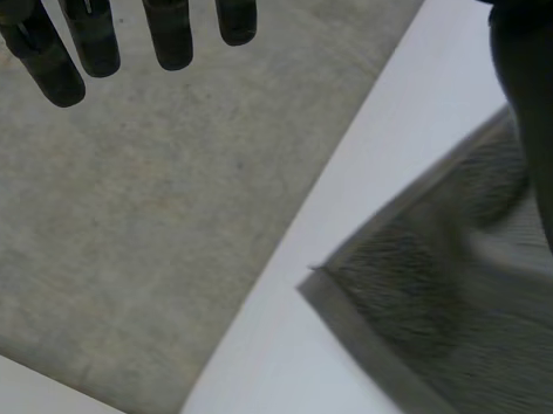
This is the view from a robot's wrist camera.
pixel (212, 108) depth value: 0.587 meters
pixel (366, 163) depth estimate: 0.507 meters
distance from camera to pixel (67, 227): 0.554 meters
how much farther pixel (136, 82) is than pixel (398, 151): 0.113 meters
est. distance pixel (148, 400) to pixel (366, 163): 0.418 meters
